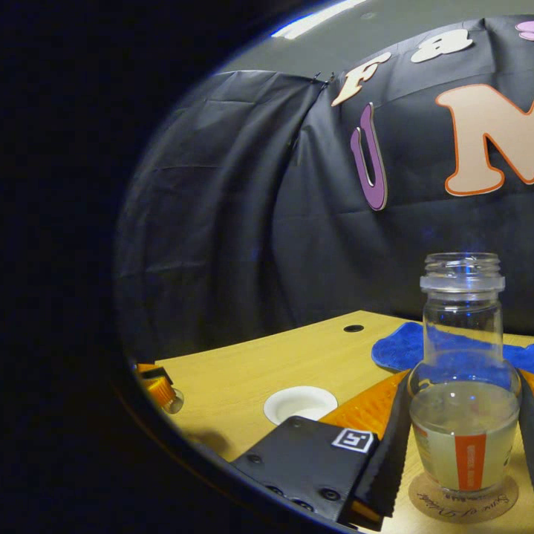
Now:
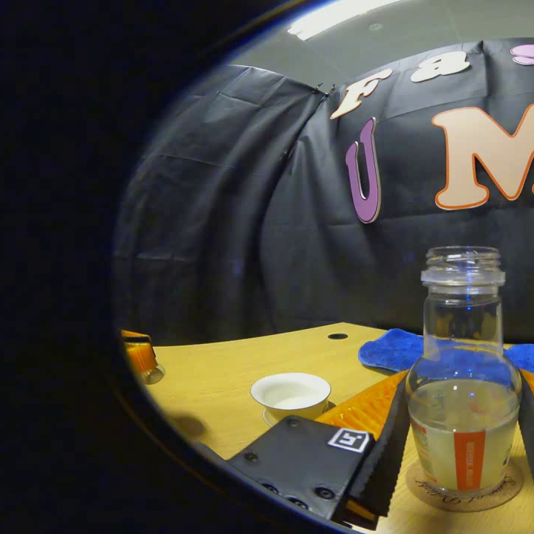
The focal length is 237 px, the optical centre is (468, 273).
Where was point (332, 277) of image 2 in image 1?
[346, 267]
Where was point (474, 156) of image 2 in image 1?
[486, 136]
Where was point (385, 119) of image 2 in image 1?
[387, 101]
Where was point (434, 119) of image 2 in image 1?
[439, 98]
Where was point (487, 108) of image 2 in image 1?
[497, 85]
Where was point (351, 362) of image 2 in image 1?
[364, 361]
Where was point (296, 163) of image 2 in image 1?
[301, 152]
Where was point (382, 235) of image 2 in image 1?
[393, 222]
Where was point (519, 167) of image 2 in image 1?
out of view
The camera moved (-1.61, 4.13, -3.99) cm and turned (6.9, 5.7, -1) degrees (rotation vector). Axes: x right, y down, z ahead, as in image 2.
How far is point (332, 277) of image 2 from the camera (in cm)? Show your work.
Same point in image 1: (346, 267)
Lens distortion: too large to triangulate
Depth by eye ≈ 76.5 cm
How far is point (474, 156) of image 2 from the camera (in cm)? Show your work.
Same point in image 1: (486, 136)
Lens distortion: too large to triangulate
Depth by eye ≈ 54.7 cm
